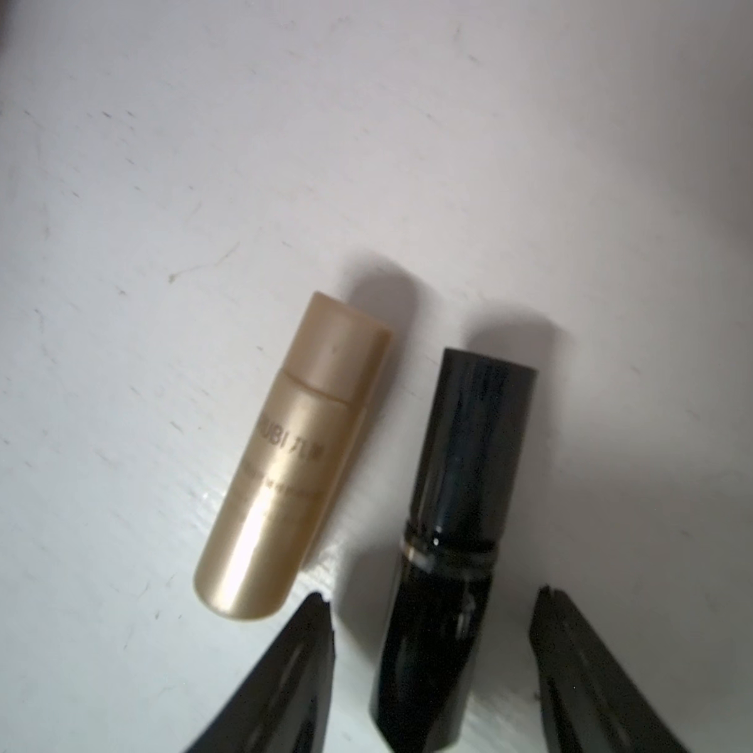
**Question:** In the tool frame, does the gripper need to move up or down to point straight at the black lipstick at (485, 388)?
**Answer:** up

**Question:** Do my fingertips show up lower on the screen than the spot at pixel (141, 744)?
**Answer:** no

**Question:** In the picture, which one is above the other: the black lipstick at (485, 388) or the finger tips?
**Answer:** the black lipstick at (485, 388)

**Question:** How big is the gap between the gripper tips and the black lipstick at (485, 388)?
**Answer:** roughly 51 mm

